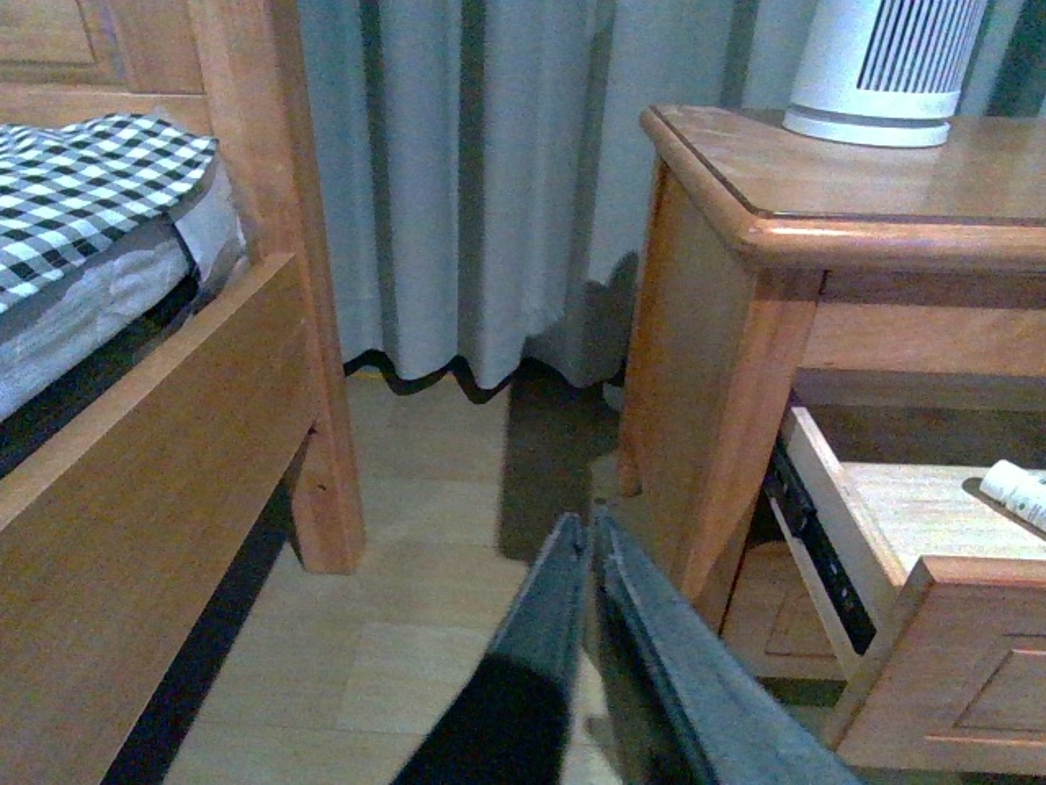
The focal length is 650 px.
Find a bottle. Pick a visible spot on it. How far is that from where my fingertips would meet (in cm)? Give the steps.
Where the fingertips would meet: pixel (579, 539), depth: about 10.2 cm
Bottle: pixel (1017, 493), depth: about 37.2 cm
Forward = object depth - fingertip depth = 37.2 - 10.2 = 27.0 cm
Right of the fingertips: about 27.6 cm
Down from the fingertips: about 3.1 cm
Straight-line distance = sqrt(forward^2 + right^2 + down^2) = sqrt(27.0^2 + 27.6^2 + 3.1^2) = 38.7 cm
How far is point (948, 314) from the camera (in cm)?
36.2
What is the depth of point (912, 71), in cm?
48.7
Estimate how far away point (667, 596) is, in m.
0.08
